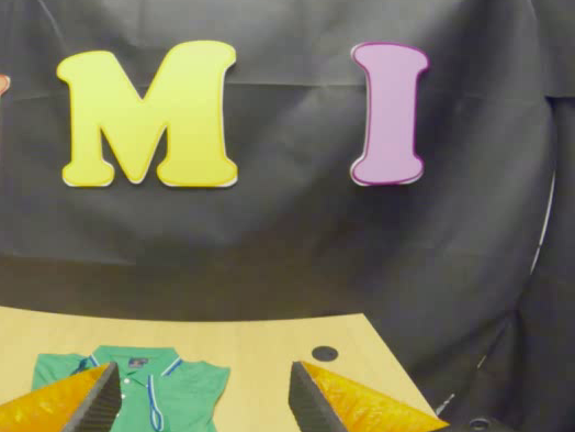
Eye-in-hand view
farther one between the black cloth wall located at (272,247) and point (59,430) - the black cloth wall located at (272,247)
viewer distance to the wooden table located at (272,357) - 0.66 meters
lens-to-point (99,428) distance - 0.09 meters
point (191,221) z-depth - 0.65 meters
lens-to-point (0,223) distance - 0.57 meters
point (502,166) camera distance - 0.67 meters
